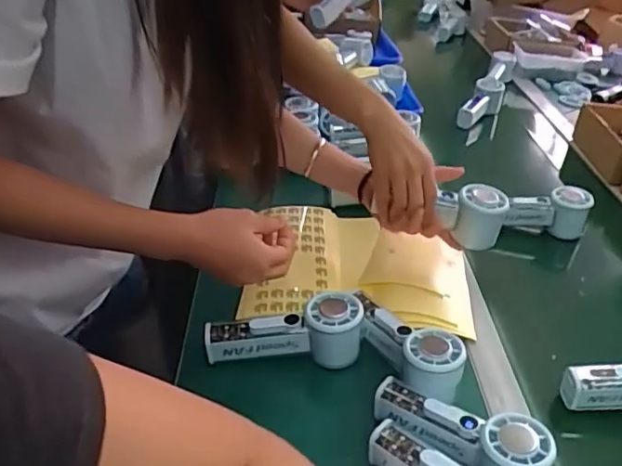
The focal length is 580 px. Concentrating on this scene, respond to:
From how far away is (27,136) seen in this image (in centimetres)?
49.5

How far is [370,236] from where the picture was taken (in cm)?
76.7

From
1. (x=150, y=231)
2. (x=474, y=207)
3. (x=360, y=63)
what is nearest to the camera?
(x=150, y=231)

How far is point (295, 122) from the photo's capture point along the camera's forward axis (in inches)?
29.13

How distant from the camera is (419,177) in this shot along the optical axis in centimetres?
63.6

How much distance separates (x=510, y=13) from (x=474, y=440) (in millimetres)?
1560

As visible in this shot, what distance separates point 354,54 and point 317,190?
0.507 meters

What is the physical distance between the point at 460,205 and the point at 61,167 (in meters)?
0.411

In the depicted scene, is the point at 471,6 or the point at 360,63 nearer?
the point at 360,63

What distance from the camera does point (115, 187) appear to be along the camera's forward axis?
566 mm

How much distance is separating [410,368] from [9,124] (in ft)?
1.299

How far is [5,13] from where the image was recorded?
38.4 centimetres

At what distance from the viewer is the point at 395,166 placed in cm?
64.2

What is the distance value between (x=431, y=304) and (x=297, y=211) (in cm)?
22.4

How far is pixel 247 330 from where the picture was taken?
0.573 metres

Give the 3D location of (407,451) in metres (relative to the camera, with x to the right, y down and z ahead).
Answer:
(0.079, 0.178, 0.467)

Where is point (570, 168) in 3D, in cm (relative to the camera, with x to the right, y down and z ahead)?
(48.2, -12.0, 104.7)

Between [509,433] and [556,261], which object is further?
[556,261]

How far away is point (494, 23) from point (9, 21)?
139.2 centimetres

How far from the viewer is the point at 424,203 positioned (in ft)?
2.112

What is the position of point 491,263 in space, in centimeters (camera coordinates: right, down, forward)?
(27.5, 4.6, 86.5)

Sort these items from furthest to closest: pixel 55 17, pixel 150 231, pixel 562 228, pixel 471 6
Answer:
pixel 471 6 → pixel 562 228 → pixel 150 231 → pixel 55 17
